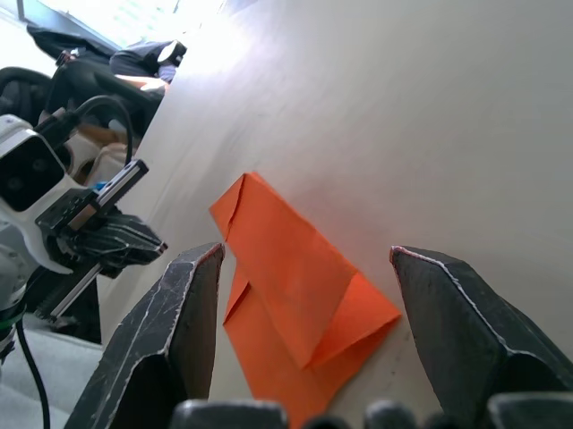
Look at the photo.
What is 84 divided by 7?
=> 84 divided by 7 is 12.
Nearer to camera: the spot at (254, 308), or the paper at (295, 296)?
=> I'd say the paper at (295, 296).
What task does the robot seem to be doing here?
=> It seems to be folding or handling a piece of folded paper on a table.
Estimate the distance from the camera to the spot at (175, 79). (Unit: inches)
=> Its depth is about 28.8in.
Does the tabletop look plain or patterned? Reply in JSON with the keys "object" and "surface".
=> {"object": "tabletop", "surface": "plain"}
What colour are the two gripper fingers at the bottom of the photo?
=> The gripper fingers are black.
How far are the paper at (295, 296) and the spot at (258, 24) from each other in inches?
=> roughly 13.9in
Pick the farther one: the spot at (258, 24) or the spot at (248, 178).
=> That's the spot at (258, 24).
